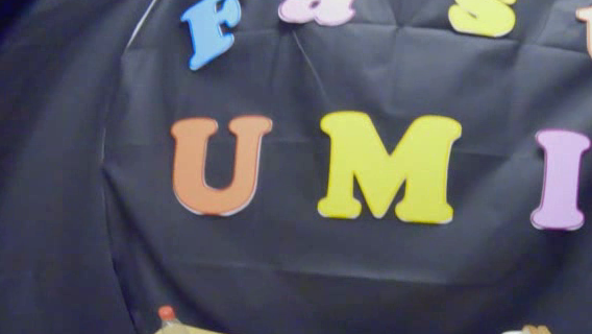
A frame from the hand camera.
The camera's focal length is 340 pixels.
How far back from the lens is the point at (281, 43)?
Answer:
0.915m
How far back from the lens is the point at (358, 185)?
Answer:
0.835m
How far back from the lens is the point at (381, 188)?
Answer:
0.811m
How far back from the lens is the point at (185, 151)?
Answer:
0.985m
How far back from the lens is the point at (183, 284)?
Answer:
0.974m
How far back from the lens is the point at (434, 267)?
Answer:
0.749m
